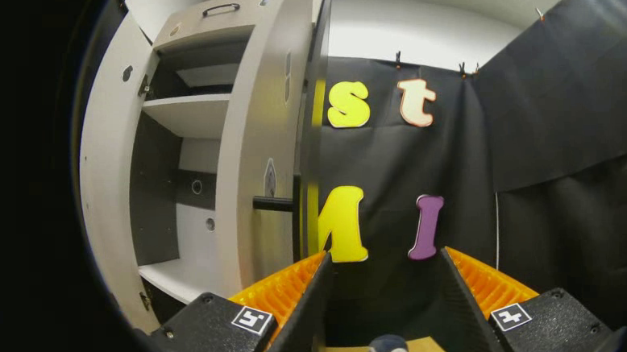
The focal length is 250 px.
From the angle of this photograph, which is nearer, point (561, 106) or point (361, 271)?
point (561, 106)

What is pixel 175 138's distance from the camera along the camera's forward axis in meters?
0.690

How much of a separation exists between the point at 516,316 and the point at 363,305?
0.898 meters

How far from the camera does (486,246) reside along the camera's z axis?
74.7cm

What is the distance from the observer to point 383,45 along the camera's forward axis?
0.970 m

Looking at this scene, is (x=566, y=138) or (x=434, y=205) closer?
(x=566, y=138)

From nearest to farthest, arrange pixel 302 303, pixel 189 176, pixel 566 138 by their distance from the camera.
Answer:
pixel 302 303 → pixel 566 138 → pixel 189 176

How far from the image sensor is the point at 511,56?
1.915 feet

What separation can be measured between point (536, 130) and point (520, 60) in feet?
1.078

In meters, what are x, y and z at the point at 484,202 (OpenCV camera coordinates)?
(0.657, 0.127, 0.777)

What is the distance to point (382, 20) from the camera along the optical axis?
101.6 centimetres

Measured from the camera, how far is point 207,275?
2.224 ft

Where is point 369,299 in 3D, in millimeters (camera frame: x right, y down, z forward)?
(177, 531, 792)

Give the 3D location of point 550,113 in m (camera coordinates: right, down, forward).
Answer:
(0.712, -0.224, 0.448)

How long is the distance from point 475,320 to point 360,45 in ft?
3.936

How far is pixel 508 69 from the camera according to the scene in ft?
2.019

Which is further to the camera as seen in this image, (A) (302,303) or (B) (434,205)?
(B) (434,205)

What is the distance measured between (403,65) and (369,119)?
1.175 ft

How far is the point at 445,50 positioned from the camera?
931 mm

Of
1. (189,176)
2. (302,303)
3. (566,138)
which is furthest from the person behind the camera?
(189,176)

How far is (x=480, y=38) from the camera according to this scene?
0.920m

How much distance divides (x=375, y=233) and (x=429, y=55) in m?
0.952

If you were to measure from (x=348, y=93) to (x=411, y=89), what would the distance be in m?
0.268
